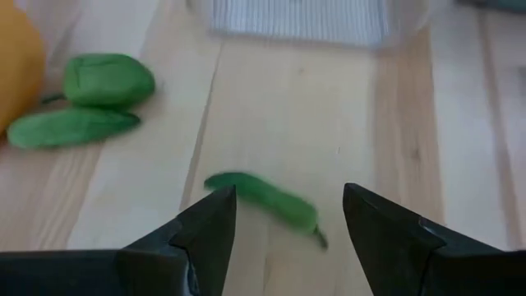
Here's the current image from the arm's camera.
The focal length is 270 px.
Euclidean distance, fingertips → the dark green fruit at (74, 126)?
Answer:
103 mm.
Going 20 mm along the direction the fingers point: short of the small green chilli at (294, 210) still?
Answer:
No.
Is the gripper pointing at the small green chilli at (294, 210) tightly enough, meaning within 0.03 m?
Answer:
Yes.
